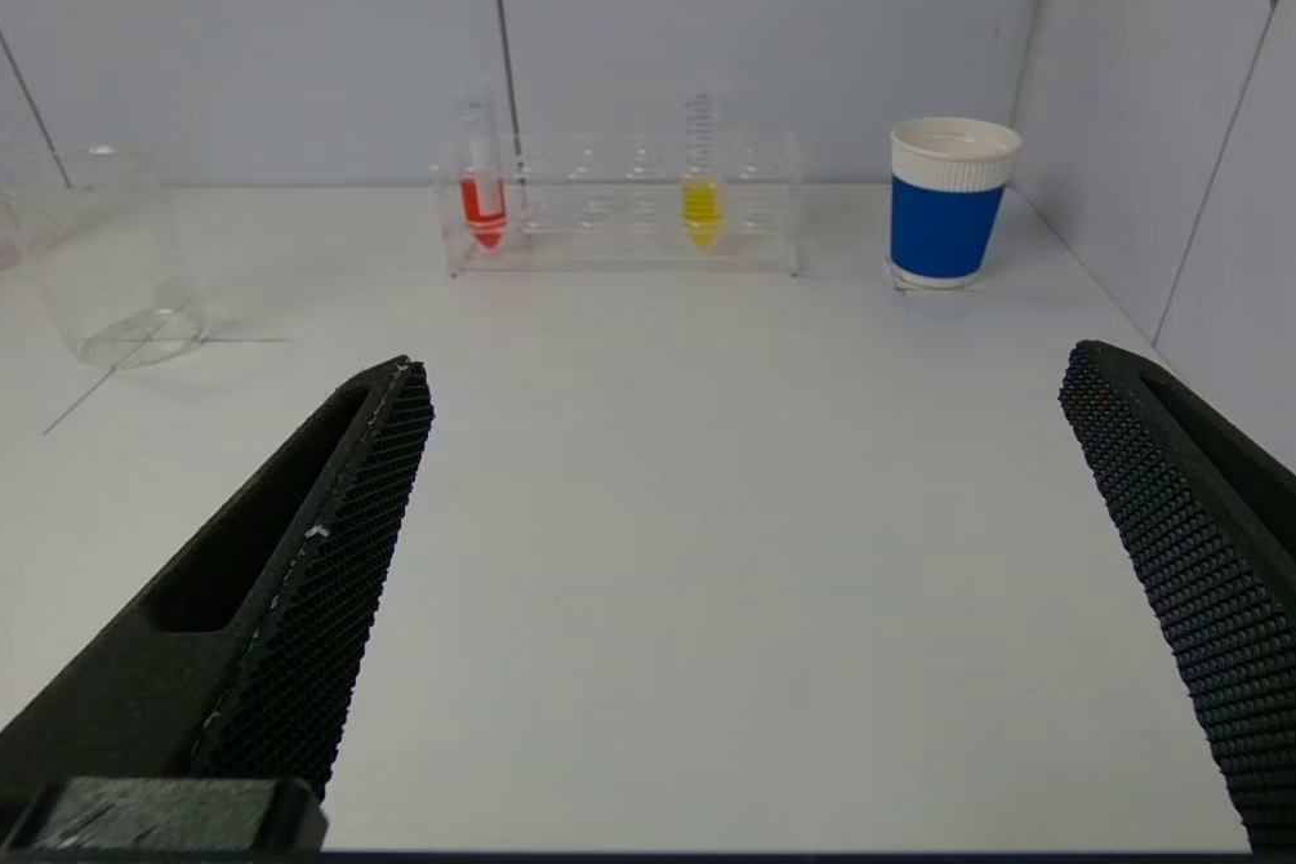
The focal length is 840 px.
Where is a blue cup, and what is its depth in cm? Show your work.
Position in the image: (953, 152)
Opposite edges: (952, 287), (956, 119)
Span in the image = sqrt((956 - 952)^2 + (287 - 119)^2) = 168 px
Actual span ≈ 11.0 cm
Distance from the camera = focal length * actual span / span in the image = 840 * 11.0 / 168 = 55.0 cm
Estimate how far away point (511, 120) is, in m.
0.69
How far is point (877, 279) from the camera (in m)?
0.55
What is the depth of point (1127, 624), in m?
0.31
